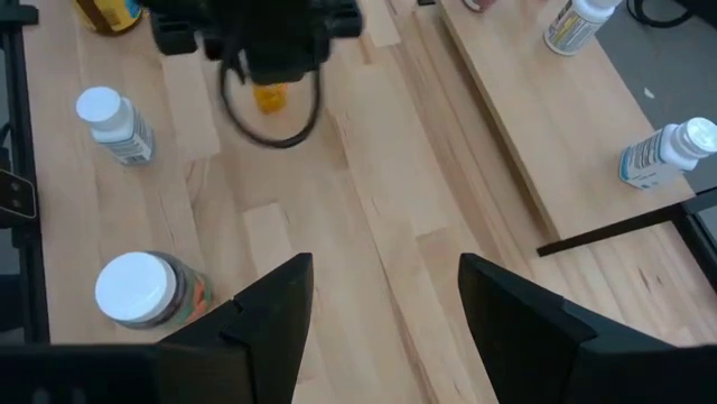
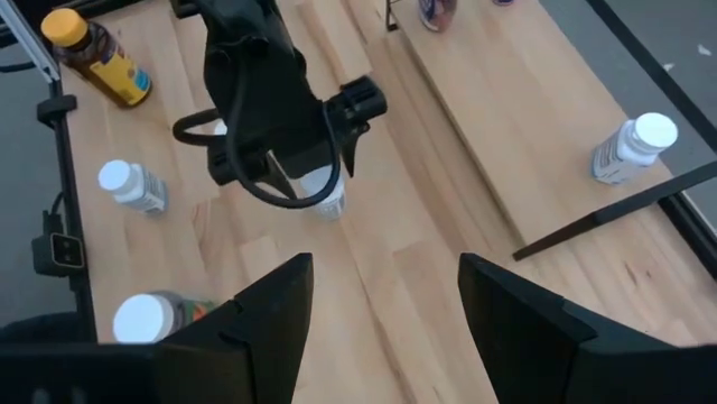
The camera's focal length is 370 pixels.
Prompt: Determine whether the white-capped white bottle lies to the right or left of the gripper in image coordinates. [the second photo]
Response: right

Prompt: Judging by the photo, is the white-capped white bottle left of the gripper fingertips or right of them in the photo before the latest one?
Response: right

